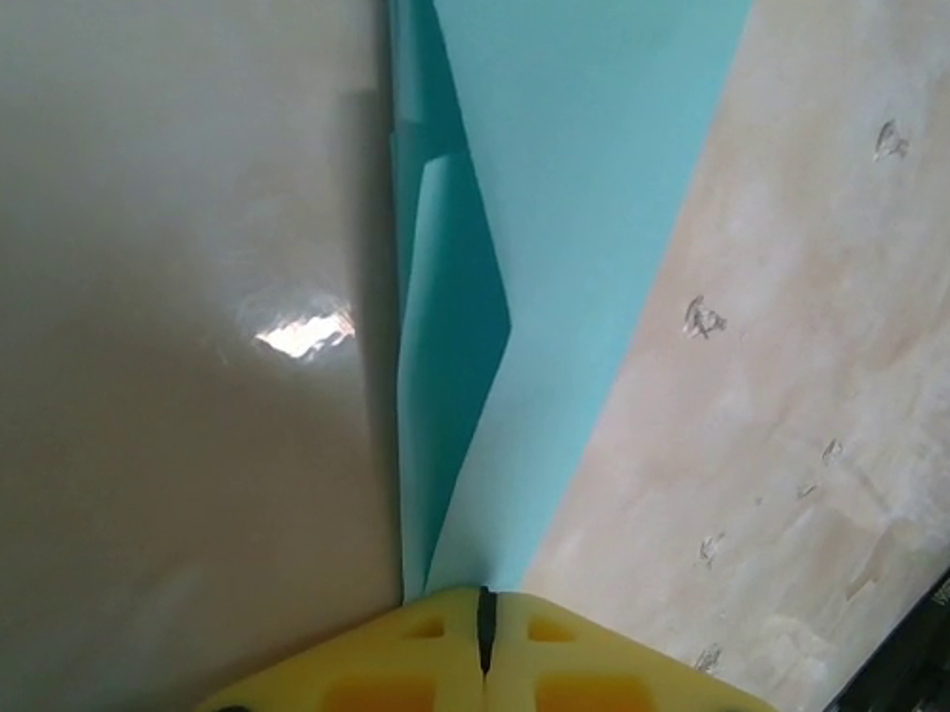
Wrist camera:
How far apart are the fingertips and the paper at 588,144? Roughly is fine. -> 0.06 meters
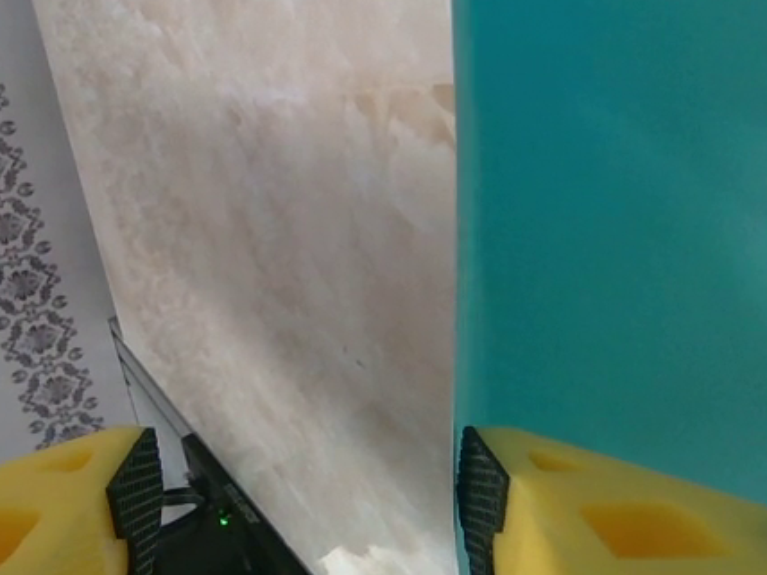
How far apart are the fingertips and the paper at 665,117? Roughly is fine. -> 0.09 meters
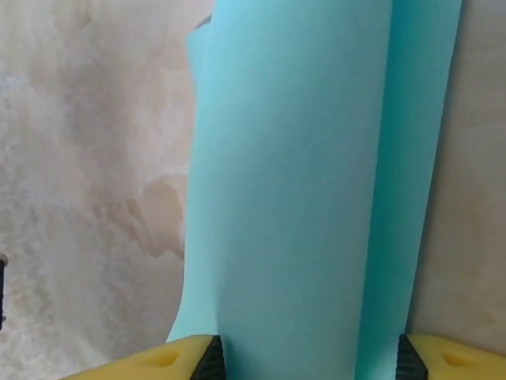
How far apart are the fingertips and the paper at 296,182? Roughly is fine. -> 0.04 meters
